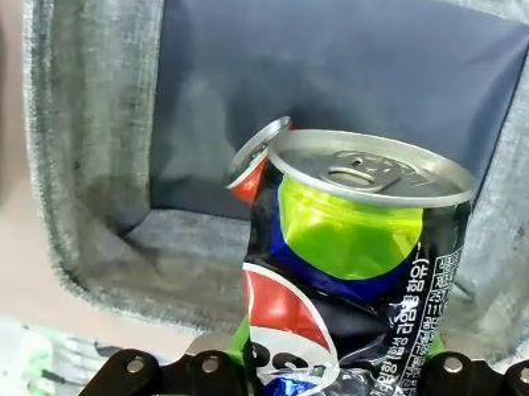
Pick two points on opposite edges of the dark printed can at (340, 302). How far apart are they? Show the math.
Real size ~ 5.2 cm
Endpoints: (245, 281), (437, 325)
Size in pixels = sqrt((437 - 245)**2 + (325 - 281)**2) = 197 px
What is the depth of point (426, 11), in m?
0.264
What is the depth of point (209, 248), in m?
0.322
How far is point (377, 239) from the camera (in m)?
0.114
